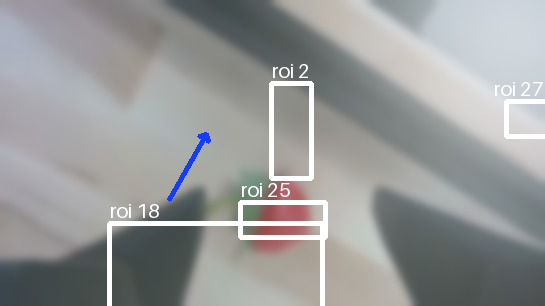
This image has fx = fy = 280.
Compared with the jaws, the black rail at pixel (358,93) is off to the right.
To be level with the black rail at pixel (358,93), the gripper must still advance 1.2 in.
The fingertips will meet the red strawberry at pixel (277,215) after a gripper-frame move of 0.3 in to the left, 0.8 in down and 0.9 in forward.
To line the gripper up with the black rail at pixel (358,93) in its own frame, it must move 1.5 in up.
